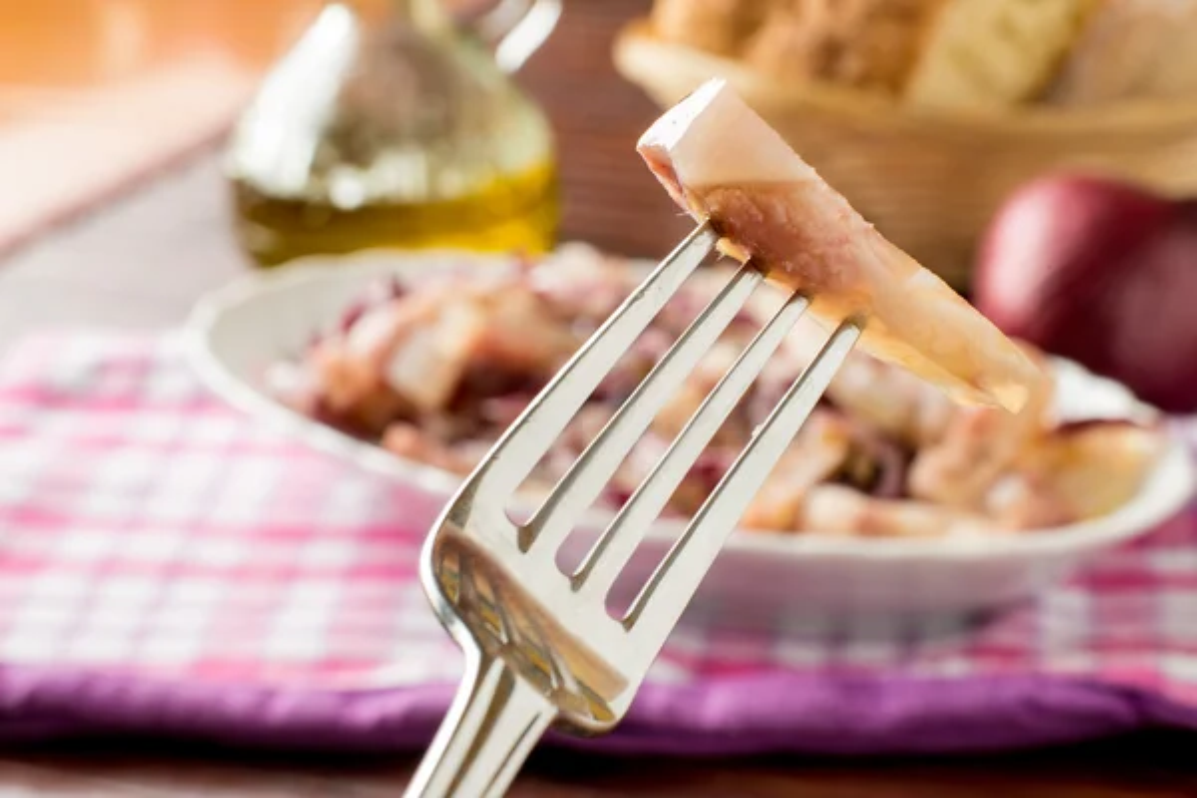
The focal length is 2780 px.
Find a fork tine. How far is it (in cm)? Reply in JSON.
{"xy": [733, 497], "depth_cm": 37.5}
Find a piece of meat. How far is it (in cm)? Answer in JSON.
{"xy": [826, 248], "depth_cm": 37.4}
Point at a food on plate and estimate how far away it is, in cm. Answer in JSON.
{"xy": [824, 477], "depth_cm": 57.0}
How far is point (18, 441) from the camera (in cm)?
65.3
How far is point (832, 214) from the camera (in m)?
0.373
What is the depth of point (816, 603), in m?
0.540
